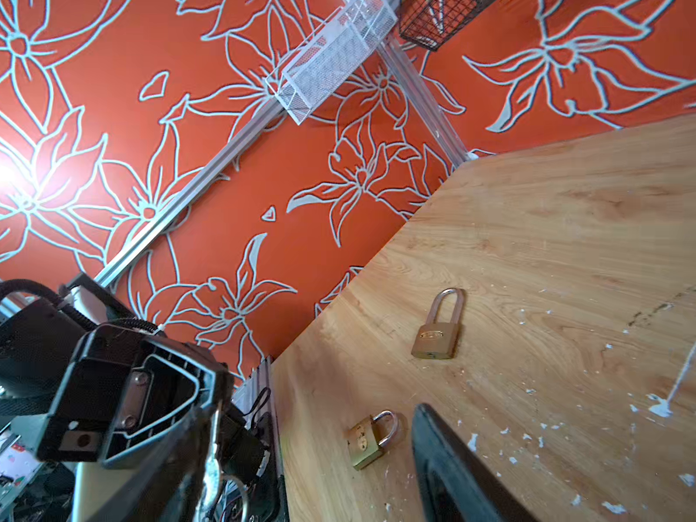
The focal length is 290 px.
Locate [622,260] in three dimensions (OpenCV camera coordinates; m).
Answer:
(0.283, -0.002, 0.348)

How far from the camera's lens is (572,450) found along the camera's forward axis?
0.262 m

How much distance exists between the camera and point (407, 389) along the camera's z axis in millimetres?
409

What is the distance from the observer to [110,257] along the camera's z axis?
2.040 ft

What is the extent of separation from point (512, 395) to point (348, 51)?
69.5 centimetres

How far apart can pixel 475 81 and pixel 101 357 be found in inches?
30.35

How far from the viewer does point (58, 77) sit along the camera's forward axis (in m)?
0.533

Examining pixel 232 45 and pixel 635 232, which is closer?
pixel 635 232

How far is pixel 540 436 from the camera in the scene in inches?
11.06

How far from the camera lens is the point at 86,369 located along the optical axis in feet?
0.510

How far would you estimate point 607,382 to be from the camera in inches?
11.03

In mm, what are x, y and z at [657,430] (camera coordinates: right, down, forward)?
(216, 112, 242)

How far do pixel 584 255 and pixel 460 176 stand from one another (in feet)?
1.427

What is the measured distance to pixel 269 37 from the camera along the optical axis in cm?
65.4

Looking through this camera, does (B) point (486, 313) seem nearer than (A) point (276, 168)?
Yes

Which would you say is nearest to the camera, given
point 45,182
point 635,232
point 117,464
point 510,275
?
point 117,464

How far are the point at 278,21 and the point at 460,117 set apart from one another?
48.7cm
